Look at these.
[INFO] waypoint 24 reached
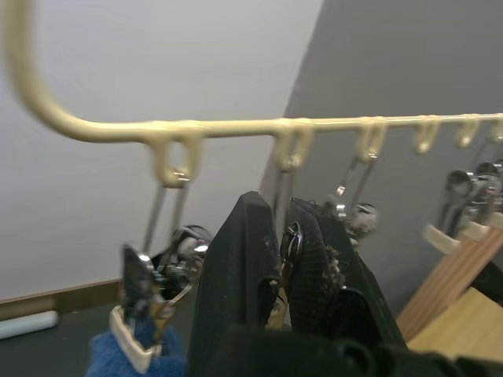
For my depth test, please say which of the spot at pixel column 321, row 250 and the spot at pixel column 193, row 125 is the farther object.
The more distant is the spot at pixel column 193, row 125.
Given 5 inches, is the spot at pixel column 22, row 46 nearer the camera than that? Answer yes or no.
yes
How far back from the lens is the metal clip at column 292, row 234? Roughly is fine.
Depth: 3 inches.
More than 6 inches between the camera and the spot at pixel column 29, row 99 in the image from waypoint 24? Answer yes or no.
no
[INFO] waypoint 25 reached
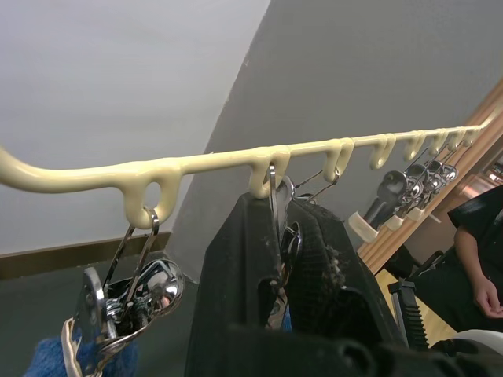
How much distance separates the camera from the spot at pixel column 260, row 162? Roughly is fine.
Maybe 4 inches.
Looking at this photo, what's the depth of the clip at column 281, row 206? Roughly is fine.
Approximately 4 inches.
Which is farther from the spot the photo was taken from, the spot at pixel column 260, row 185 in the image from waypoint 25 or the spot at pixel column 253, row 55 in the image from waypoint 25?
Looks like the spot at pixel column 253, row 55 in the image from waypoint 25.
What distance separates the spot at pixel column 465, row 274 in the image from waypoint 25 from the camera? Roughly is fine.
Depth: 40 inches.
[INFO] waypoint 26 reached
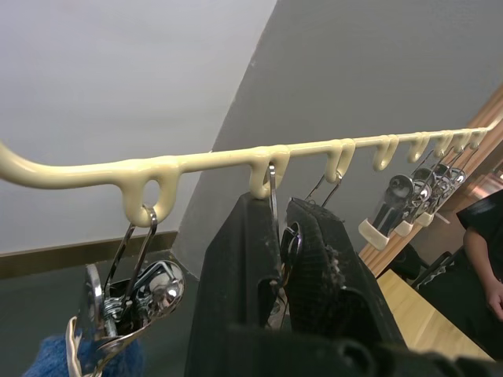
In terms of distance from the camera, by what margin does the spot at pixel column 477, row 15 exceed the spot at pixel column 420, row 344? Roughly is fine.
5 inches behind.
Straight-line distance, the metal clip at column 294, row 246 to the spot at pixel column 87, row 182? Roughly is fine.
That's roughly 2 inches.
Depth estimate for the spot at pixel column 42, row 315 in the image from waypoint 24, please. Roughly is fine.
I'd estimate 32 inches.
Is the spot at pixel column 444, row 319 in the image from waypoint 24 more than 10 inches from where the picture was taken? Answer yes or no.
yes
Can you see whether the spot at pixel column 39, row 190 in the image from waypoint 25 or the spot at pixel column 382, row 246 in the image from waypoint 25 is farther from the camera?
The spot at pixel column 382, row 246 in the image from waypoint 25 is more distant.
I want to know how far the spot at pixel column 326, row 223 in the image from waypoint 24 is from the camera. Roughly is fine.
It's 3 inches away.
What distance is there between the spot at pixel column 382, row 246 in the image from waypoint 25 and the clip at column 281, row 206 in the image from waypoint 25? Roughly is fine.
~20 inches
